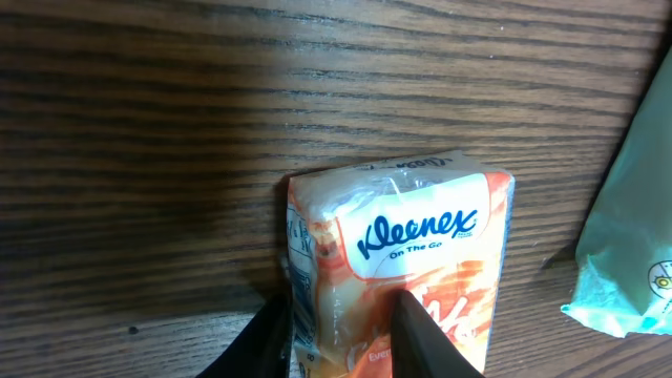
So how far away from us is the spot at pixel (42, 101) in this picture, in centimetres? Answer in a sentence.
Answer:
From the viewpoint of this photo, the spot at pixel (42, 101) is 6.7 centimetres away.
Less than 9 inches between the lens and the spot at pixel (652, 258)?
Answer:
Yes
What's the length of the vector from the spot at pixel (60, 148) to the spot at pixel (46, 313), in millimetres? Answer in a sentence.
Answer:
The straight-line distance between the spot at pixel (60, 148) and the spot at pixel (46, 313) is 41 millimetres.
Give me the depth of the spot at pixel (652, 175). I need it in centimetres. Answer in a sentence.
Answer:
Along the camera's viewing axis, the spot at pixel (652, 175) is 10.8 centimetres out.
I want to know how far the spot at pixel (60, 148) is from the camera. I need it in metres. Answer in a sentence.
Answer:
The spot at pixel (60, 148) is at a depth of 0.070 metres.
